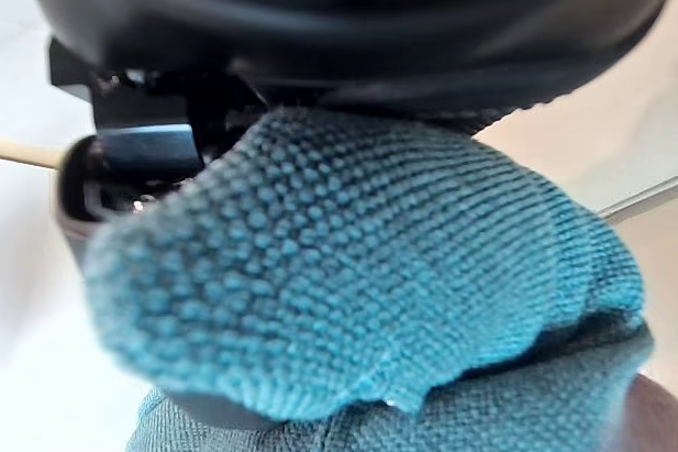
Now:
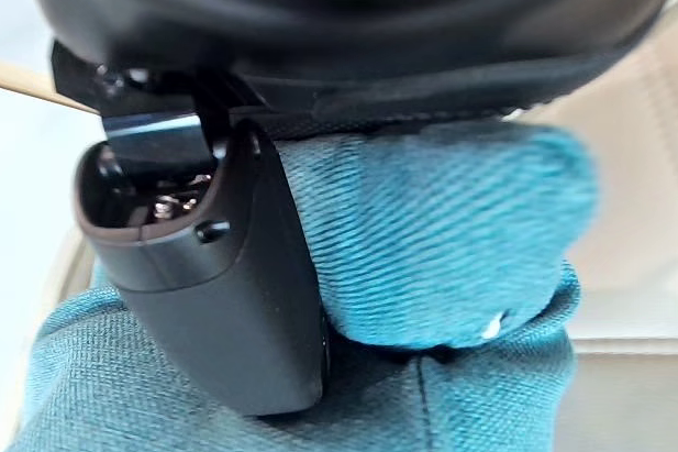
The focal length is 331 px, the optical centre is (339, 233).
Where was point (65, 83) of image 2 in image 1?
on the gripper
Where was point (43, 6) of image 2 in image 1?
on the gripper
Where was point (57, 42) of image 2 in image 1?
on the gripper
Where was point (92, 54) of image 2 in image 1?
on the gripper
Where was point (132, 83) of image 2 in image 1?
on the gripper
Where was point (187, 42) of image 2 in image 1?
on the gripper
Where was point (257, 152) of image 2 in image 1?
moved
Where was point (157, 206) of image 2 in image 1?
on the gripper
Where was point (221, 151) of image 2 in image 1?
on the gripper
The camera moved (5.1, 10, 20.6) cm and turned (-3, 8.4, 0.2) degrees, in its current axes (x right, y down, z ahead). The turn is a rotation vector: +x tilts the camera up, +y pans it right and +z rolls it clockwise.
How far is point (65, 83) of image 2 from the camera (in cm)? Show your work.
In image 1: it moves with the camera, so can't triangulate
Depth ≈ 5.1 cm
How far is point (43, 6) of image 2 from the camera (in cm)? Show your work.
In image 1: it moves with the camera, so can't triangulate
Depth ≈ 4.7 cm
